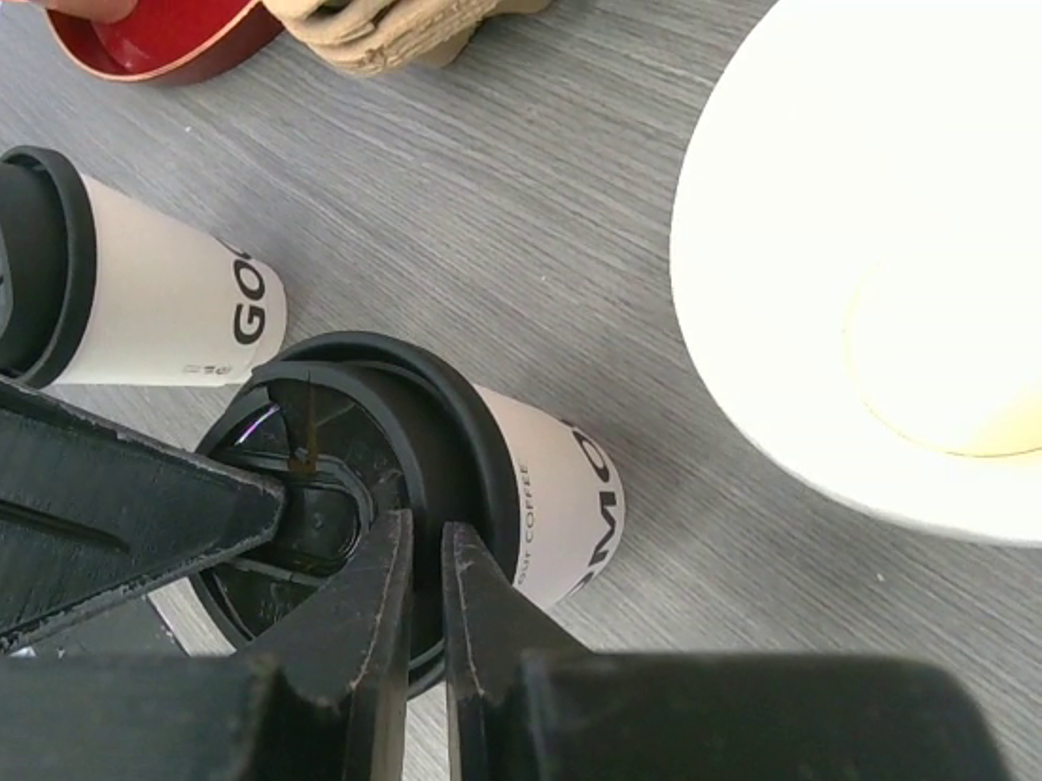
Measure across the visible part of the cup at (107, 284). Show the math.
Real size ≈ 7.6 cm
Edge pixels: (55, 383), (149, 208)
Size in pixels = √((149 - 55)² + (383 - 208)²) = 199 px
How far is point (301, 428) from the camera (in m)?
0.168
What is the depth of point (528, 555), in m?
0.166
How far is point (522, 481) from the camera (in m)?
0.165
